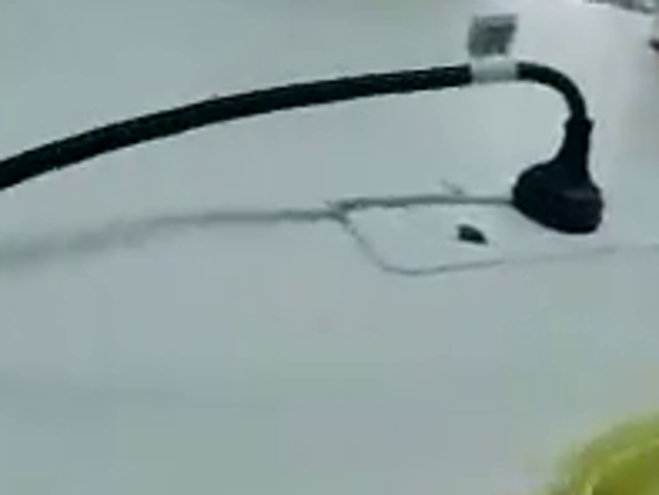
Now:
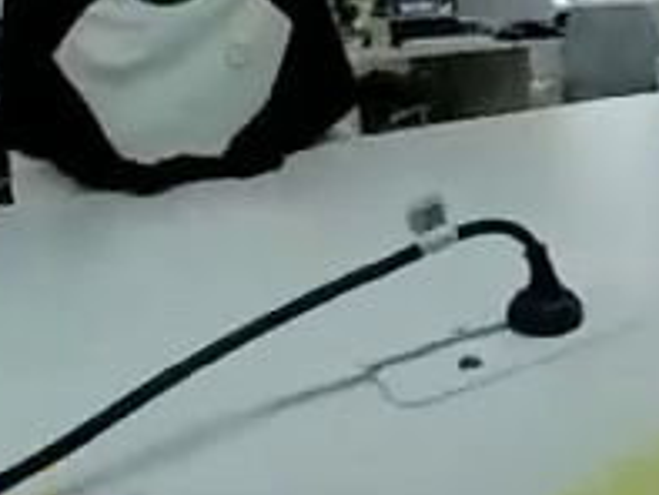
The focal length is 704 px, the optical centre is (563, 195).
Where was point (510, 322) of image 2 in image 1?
[515, 200]
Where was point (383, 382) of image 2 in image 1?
[356, 229]
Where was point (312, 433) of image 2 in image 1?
[267, 276]
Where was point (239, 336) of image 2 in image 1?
[208, 113]
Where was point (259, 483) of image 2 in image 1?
[189, 336]
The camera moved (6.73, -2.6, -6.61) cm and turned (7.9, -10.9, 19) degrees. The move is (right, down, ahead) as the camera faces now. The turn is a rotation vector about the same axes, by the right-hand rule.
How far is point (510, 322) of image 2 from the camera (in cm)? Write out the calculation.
In image 1: (515, 200)
Lens distortion: small
Corrected for the turn = (515, 200) rotated by (-7.9, 10.9, -19) degrees = (668, 290)
Disparity in x = 668 − 510 = 158 px
Pixels from centre = 668 − 563 = 105 px
Depth = (focal length × move right − pixels from centre × move ahead) / disparity = (704 × 6.73 − 105 × (-6.61)) / 158 = (4737.92 − (-694.05)) / 158 = 5431.97 / 158 = 34.4 cm
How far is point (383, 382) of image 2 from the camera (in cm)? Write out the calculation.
In image 1: (356, 229)
Lens distortion: too large to triangulate
Depth ≈ 29.2 cm
